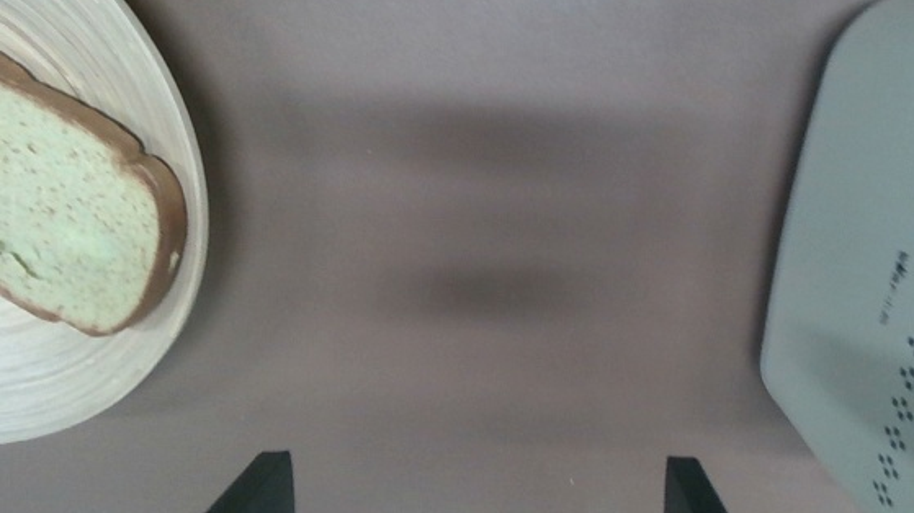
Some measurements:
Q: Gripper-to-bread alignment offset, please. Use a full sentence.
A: The in-plane displacement between the gripper axis and the bread amounts to 20.3 cm to the left and 5.8 cm up.
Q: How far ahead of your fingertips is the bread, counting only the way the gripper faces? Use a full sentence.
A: Depth-wise, along the approach, the bread lies in front of the fingers by 15.6 cm.
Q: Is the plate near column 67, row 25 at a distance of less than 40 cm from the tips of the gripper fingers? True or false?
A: True
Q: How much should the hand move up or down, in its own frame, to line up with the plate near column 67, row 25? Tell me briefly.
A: Shift 14.6 cm up.
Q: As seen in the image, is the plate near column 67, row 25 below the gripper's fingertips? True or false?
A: False.
